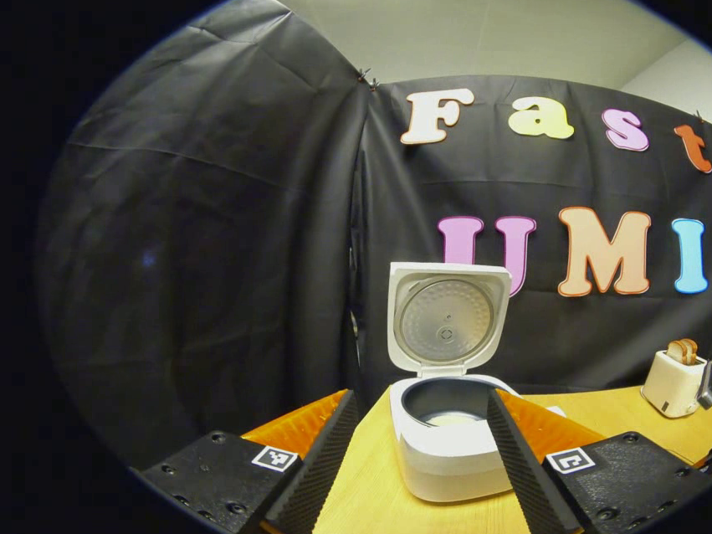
Which is the more distant of the surface at 322,83 and the surface at 616,300? Answer in a sentence.
The surface at 322,83 sits farther back.
Which is the more distant of the surface at 303,101 and the surface at 420,242? Answer in a sentence.
The surface at 420,242 sits farther back.
Camera-to-surface at 443,142 range? Answer in a sentence.
I'd estimate 815 millimetres.
What's the camera depth reading for the surface at 592,127? Tell me briefly.
Estimated at 531 millimetres.
